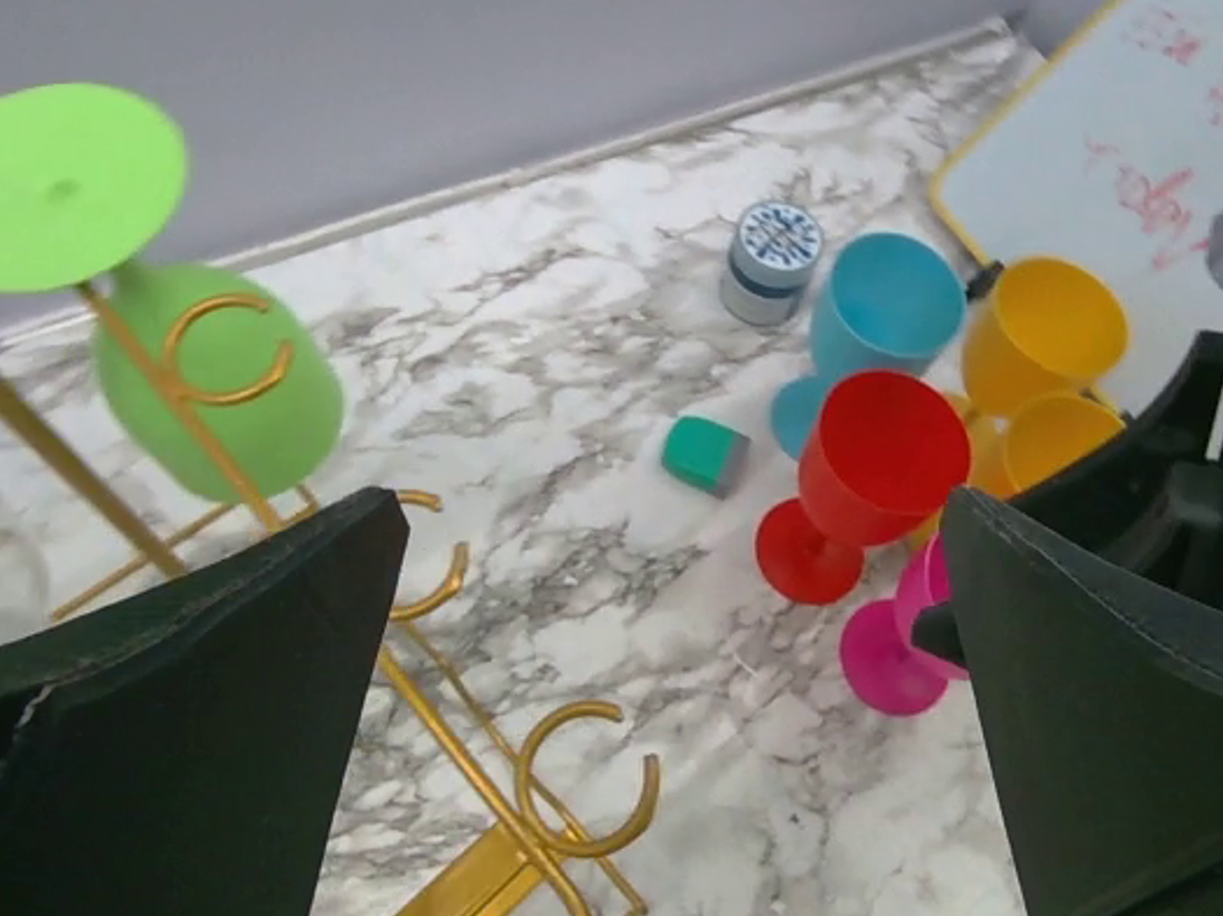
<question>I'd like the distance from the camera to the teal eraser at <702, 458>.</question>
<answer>Maybe 61.1 centimeters.</answer>
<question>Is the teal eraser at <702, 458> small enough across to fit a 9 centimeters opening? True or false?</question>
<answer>true</answer>
